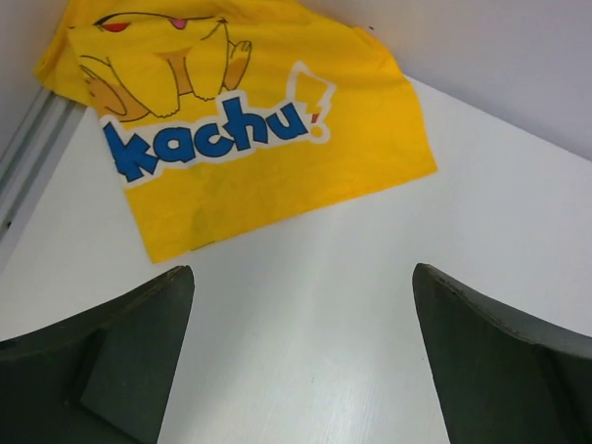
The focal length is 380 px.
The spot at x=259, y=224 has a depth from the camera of 0.45 meters.
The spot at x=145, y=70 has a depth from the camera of 0.45 meters.
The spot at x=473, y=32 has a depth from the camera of 0.44 meters.
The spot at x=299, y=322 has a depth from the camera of 0.44 meters.
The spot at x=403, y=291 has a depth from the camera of 0.47 meters.
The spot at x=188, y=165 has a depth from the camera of 0.45 meters.
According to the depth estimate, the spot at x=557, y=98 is 0.49 meters from the camera.
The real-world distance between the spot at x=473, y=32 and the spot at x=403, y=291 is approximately 0.32 meters.
